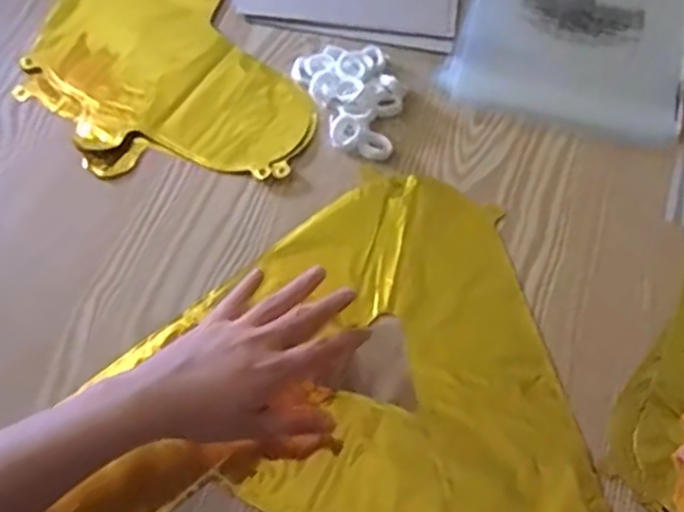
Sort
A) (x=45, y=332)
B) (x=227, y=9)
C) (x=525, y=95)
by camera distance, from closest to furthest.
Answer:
(x=45, y=332), (x=525, y=95), (x=227, y=9)

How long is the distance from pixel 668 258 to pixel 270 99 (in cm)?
35.8

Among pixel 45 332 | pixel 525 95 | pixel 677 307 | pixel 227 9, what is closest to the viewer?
pixel 677 307

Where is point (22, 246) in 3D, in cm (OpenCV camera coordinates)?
(-23.7, -0.4, 55.4)

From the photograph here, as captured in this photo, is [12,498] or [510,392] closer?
[12,498]

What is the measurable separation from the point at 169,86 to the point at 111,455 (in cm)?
33.9

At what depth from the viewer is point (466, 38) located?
0.630 meters

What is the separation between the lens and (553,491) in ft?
1.353

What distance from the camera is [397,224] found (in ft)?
1.739

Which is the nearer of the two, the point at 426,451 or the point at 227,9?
the point at 426,451

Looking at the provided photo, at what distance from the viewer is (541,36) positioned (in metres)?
0.629

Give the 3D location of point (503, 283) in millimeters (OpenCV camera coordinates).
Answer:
(123, 20, 495)

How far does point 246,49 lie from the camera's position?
641 mm

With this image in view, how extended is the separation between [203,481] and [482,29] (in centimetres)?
46.2

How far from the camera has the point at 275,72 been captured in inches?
24.44

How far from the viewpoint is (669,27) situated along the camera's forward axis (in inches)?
24.24

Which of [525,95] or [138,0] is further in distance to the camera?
[138,0]

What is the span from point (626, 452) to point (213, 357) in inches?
11.01

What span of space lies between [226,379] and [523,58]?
1.319 feet

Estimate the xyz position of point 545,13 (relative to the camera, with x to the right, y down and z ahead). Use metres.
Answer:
(0.197, -0.231, 0.643)

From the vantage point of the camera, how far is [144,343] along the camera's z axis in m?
0.499

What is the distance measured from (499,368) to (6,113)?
1.508 feet

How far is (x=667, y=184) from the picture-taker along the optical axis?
0.531 meters
